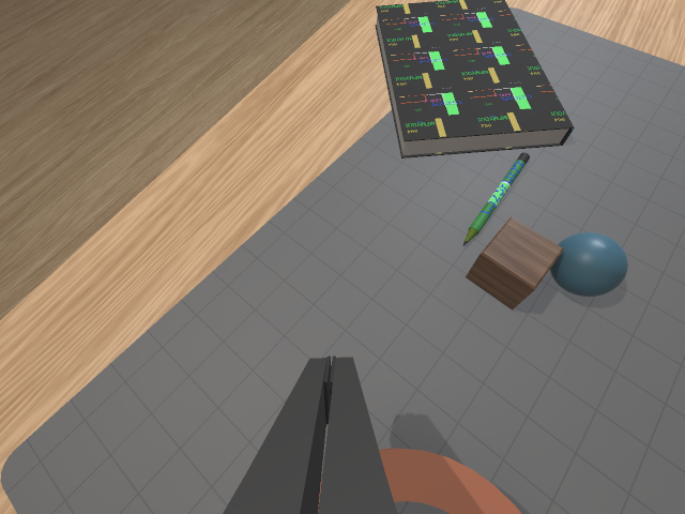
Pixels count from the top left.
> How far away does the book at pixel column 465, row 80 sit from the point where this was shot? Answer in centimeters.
Approx. 31 centimetres
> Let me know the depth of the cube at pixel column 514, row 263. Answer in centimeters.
Approx. 20 centimetres
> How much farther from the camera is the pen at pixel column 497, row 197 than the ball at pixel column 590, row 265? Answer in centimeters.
Approx. 6 centimetres
